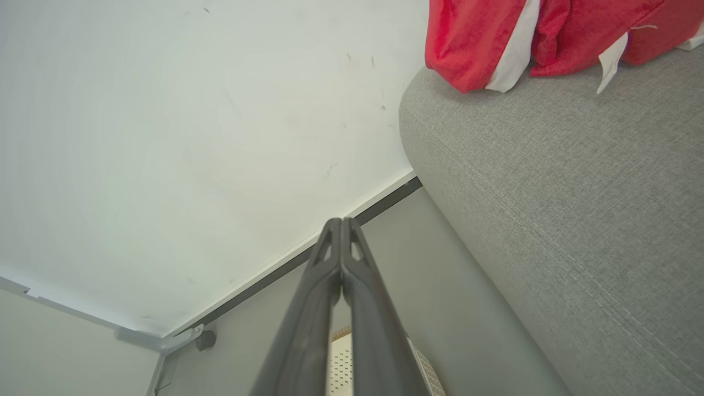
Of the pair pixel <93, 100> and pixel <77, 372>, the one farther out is pixel <77, 372>.
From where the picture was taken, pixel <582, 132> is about 0.18 m away.
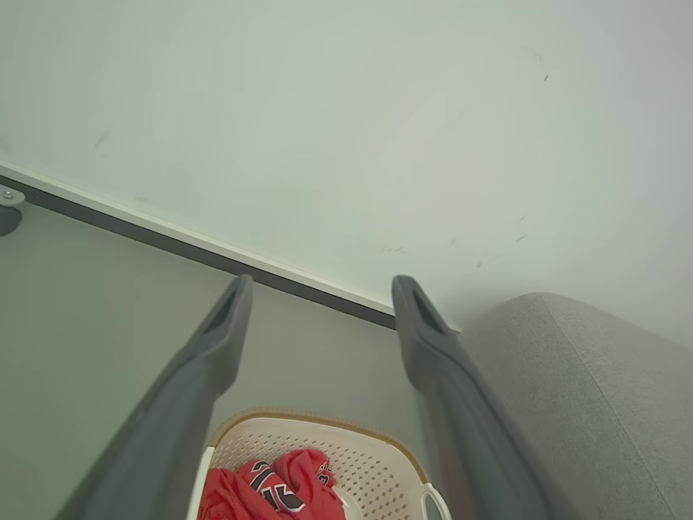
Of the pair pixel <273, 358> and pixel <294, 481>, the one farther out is pixel <273, 358>.
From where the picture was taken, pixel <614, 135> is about 0.62 m away.
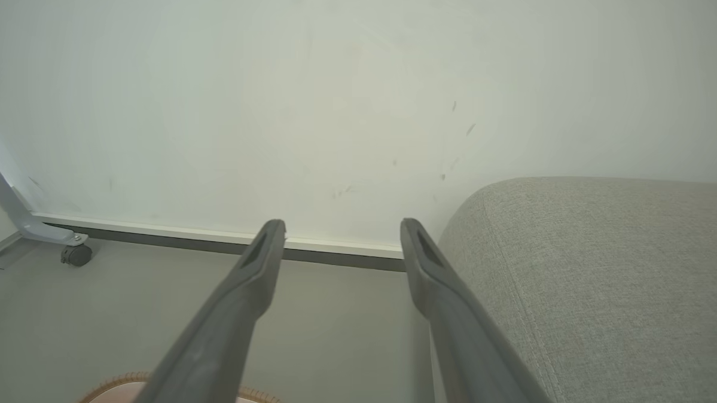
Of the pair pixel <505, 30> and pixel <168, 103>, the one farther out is pixel <168, 103>.
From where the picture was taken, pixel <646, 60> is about 0.40 m away.
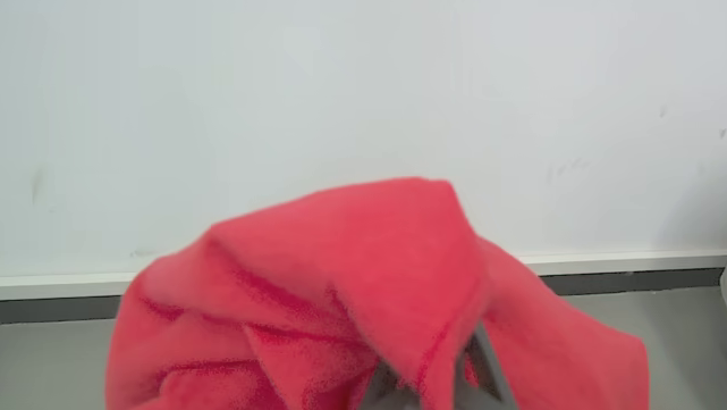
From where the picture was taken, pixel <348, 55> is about 0.56 m away.
